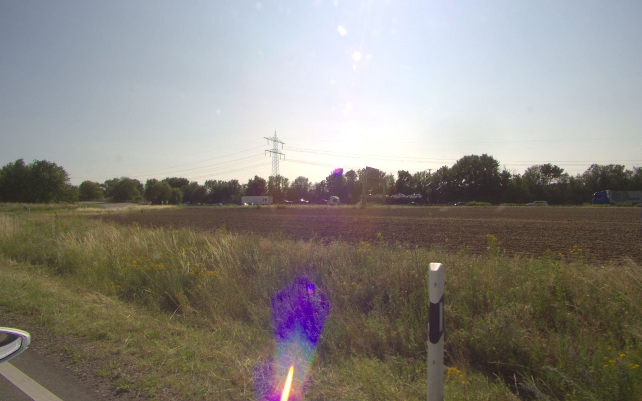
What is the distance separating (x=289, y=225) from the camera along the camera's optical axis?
1779 centimetres

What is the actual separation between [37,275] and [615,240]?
52.8 ft

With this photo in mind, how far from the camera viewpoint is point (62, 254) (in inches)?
363

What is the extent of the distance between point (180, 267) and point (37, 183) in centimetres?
9032

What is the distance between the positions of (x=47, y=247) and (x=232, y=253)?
309 inches

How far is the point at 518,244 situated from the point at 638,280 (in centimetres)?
527

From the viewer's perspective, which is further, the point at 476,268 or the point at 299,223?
the point at 299,223

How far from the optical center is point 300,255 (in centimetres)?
698

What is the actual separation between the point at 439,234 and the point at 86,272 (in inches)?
430

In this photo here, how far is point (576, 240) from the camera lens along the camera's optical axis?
406 inches

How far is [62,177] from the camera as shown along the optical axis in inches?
3012

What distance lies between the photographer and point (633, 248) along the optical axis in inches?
344

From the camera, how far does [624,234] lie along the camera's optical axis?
1184 cm

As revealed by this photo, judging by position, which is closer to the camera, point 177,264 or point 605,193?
point 177,264

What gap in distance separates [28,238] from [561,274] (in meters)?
15.6

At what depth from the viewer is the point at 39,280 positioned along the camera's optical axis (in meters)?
6.68

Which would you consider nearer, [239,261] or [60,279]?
[239,261]

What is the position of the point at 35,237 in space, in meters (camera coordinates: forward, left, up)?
(11.34, 9.89, -1.04)

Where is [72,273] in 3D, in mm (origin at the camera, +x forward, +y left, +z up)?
(7246, 5495, -1425)

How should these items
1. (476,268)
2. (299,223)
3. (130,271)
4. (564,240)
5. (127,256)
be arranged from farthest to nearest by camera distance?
(299,223) → (564,240) → (127,256) → (130,271) → (476,268)

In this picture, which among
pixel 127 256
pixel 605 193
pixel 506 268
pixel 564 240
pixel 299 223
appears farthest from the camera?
pixel 605 193

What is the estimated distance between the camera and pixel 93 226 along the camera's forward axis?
1269 cm

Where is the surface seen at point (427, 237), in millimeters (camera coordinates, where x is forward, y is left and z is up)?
(11623, -3757, -1041)
